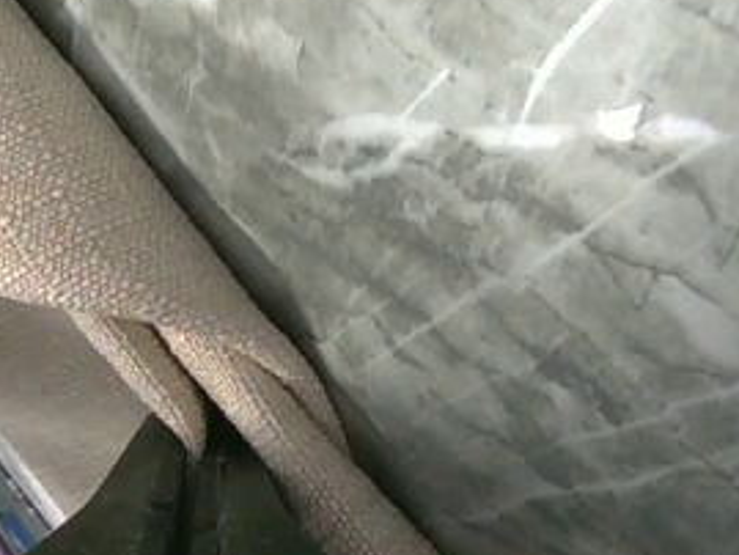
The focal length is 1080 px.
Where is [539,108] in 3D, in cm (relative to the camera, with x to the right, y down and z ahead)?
(1.1, -1.1, 7.4)

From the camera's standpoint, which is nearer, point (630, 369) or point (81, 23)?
point (630, 369)

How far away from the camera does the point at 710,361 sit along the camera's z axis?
0.076 meters

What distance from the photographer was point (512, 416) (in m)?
0.099

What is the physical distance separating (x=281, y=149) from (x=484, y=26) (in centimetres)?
3.4

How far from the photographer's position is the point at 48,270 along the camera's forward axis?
0.384ft

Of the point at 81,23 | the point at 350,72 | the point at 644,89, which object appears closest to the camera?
the point at 644,89

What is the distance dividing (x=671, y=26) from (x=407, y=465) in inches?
2.70

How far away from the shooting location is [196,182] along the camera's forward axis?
0.399ft

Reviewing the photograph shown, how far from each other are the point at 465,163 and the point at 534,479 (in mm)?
34

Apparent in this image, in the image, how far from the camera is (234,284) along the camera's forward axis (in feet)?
0.406

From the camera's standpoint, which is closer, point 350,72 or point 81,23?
point 350,72

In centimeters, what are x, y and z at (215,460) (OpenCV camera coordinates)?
(-1.7, 2.1, 12.1)

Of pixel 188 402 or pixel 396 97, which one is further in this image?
pixel 188 402

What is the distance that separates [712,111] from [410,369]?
5.0 cm

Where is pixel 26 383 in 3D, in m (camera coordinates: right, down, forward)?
(-0.054, 0.017, 0.164)

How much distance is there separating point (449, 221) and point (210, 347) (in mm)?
41

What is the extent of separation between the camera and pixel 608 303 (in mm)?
80

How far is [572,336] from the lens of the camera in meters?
0.086

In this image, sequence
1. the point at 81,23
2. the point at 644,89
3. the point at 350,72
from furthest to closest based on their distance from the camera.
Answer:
the point at 81,23 > the point at 350,72 > the point at 644,89

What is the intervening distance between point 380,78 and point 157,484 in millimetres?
50

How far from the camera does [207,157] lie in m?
0.117

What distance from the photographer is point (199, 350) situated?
4.72 inches
